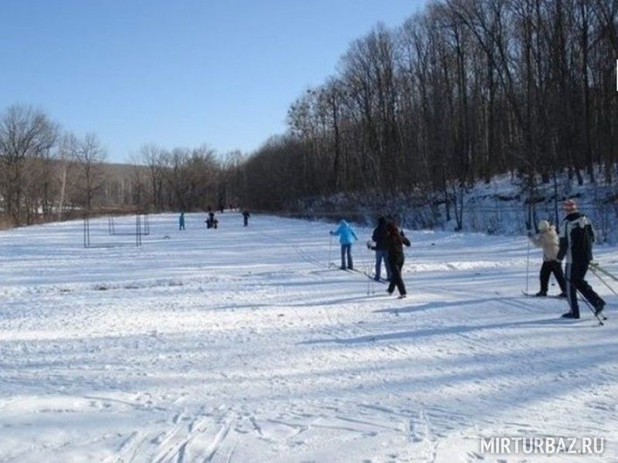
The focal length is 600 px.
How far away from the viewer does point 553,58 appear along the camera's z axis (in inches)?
1594

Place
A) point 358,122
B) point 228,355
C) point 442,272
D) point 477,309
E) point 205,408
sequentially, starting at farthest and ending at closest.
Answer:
1. point 358,122
2. point 442,272
3. point 477,309
4. point 228,355
5. point 205,408

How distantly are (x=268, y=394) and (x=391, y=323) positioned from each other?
4278mm

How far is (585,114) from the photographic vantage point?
36.0m

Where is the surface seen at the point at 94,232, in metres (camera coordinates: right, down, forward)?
(-19.29, 0.10, 53.97)

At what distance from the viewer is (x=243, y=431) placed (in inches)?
208

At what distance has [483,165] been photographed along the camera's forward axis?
5116 centimetres

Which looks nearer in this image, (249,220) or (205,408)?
(205,408)

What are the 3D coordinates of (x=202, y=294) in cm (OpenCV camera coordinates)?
(-268, 158, 1501)

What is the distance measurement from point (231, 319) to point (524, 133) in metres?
30.6

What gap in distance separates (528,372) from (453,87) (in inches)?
1983

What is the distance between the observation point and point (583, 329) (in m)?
9.23

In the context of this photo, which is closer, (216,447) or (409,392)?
(216,447)

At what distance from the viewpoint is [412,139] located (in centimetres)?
5438

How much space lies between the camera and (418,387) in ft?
21.3

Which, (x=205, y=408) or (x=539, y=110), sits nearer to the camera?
(x=205, y=408)

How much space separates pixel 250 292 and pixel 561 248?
7773 millimetres

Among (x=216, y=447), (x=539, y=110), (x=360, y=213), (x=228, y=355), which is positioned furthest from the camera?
(x=360, y=213)

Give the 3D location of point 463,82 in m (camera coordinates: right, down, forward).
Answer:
(12.69, -12.24, 49.38)

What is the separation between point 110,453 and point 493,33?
149ft

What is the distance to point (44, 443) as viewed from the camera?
5102mm

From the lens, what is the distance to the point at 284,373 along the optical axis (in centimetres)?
718

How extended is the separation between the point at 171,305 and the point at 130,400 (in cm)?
699
